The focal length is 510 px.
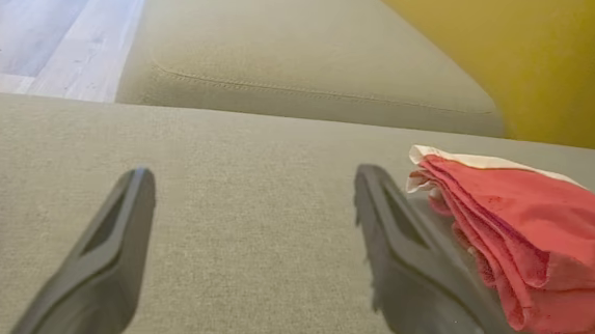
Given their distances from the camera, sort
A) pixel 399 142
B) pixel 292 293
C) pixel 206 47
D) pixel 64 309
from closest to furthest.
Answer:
pixel 64 309 < pixel 292 293 < pixel 399 142 < pixel 206 47

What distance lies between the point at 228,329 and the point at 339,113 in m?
0.471

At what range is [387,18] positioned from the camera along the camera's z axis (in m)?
1.034

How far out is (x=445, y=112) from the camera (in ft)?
2.453

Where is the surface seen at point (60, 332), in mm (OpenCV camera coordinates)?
(-32, 22, 66)

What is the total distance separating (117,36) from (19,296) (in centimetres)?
153.9

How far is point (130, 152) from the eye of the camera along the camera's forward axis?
1.253 ft

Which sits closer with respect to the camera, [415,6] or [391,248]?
[391,248]

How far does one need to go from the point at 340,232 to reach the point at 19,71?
123.9 cm

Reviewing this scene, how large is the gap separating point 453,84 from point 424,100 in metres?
0.092

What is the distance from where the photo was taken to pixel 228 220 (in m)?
0.335

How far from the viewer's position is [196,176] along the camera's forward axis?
371 millimetres

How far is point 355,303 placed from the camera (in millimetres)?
297

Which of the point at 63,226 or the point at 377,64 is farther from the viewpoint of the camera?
the point at 377,64

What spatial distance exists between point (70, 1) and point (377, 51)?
148.5 cm

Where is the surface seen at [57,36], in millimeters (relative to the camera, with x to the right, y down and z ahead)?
(-756, -412, 1523)

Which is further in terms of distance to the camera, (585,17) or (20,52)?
(20,52)

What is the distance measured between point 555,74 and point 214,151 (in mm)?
576

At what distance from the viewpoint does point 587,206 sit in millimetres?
344

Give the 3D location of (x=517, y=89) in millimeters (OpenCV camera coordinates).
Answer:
(343, -122, 819)

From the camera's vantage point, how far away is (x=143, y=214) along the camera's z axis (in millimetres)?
92

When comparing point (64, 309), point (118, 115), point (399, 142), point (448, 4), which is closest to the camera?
point (64, 309)

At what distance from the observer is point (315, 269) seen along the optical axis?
1.026 feet
